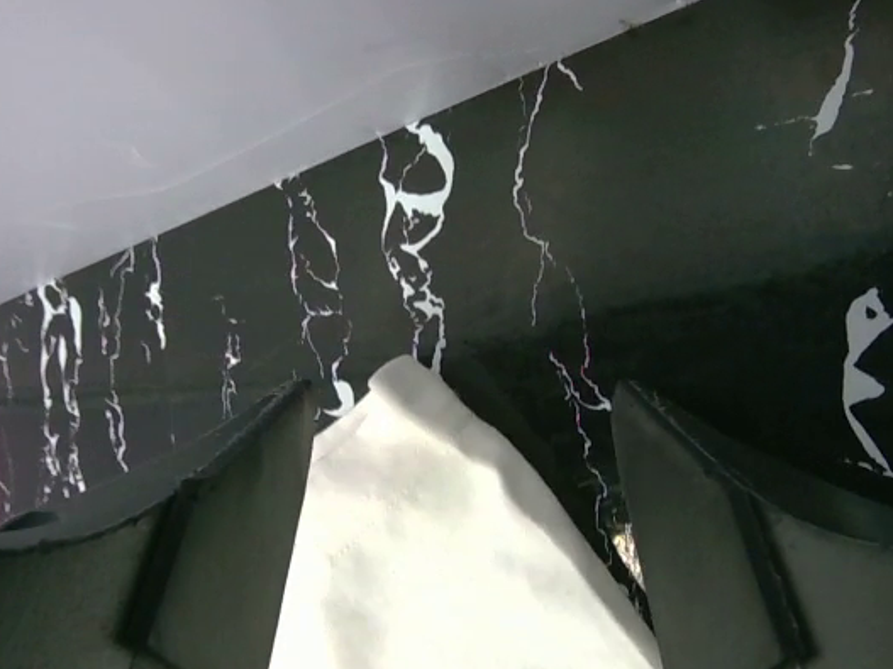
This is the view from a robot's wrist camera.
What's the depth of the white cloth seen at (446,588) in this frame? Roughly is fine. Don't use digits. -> seventeen centimetres
